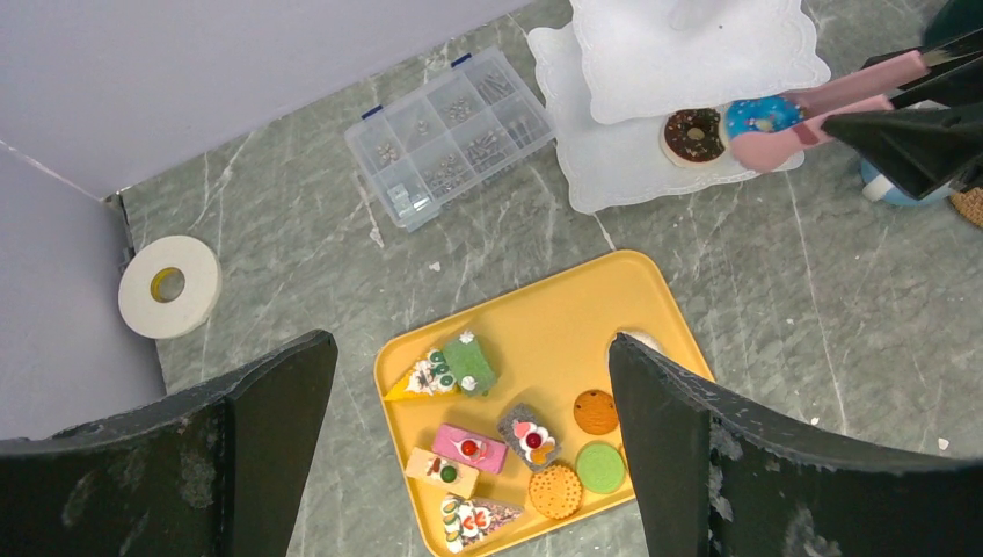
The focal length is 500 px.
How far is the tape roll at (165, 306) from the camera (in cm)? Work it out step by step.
Physical size ≈ 12.0 cm
Opposite edges: (169, 237), (169, 338)
Apparent size = 338 - 237 = 101 px
Distance = focal length * physical size / apparent size = 500 * 12.0 / 101 = 59.4 cm
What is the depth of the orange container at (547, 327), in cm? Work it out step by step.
Physical size ≈ 31.3 cm
Opposite edges: (392, 437), (684, 321)
Apparent size = sqrt((684 - 392)^2 + (437 - 321)^2) = 314 px
Distance = focal length * physical size / apparent size = 500 * 31.3 / 314 = 49.8 cm
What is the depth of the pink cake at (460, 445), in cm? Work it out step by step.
Physical size ≈ 6.6 cm
Opposite edges: (436, 437), (504, 460)
Apparent size = sqrt((504 - 436)^2 + (460 - 437)^2) = 72 px
Distance = focal length * physical size / apparent size = 500 * 6.6 / 72 = 45.8 cm
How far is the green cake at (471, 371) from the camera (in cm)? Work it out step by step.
Physical size ≈ 5.7 cm
Opposite edges: (454, 339), (483, 393)
Apparent size = sqrt((483 - 454)^2 + (393 - 339)^2) = 61 px
Distance = focal length * physical size / apparent size = 500 * 5.7 / 61 = 46.7 cm
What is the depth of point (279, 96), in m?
0.60
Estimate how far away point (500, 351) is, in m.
0.51
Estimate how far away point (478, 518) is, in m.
0.44
